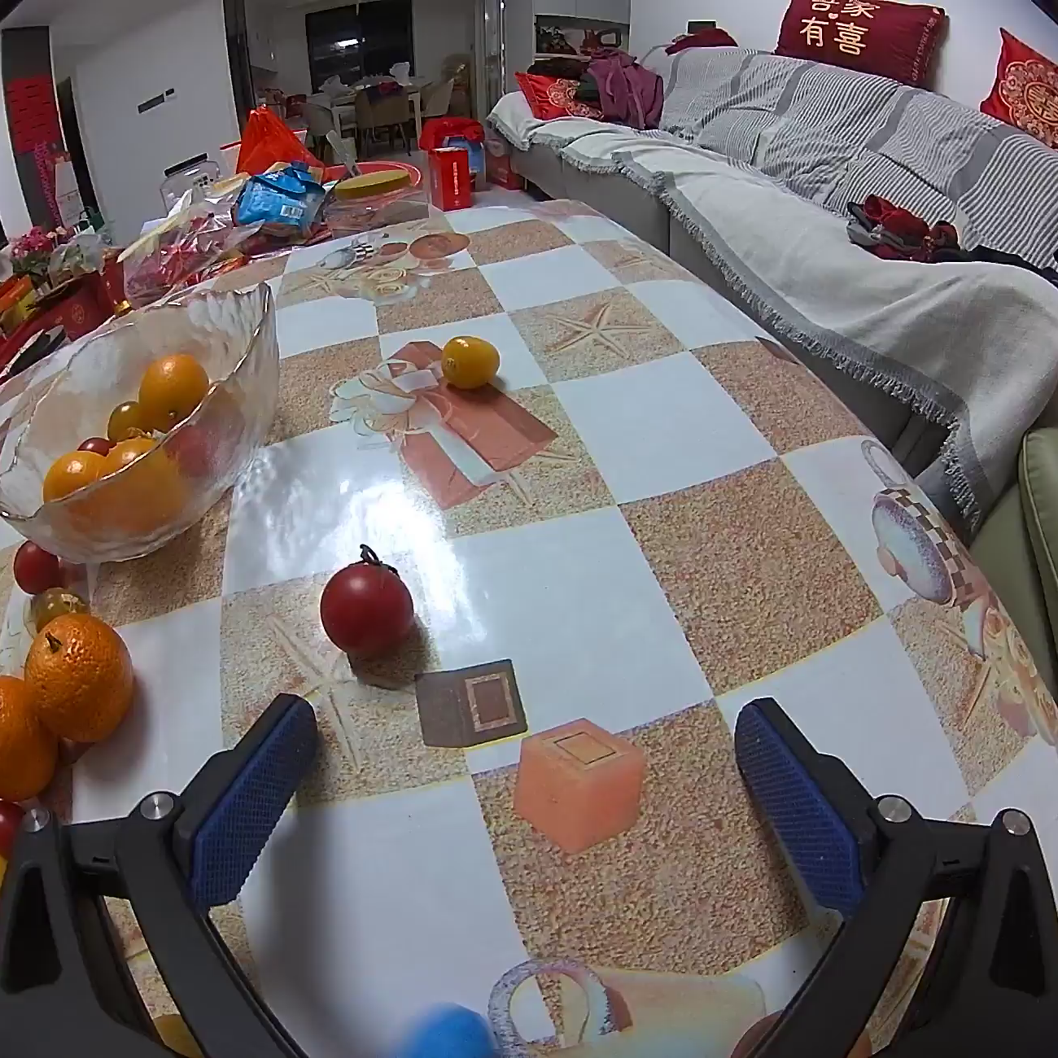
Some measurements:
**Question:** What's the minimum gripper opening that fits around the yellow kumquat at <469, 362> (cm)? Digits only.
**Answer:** 2.2

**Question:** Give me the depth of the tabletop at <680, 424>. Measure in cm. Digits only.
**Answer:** 16.8

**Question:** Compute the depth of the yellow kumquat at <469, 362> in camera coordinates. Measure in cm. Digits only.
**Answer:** 17.8

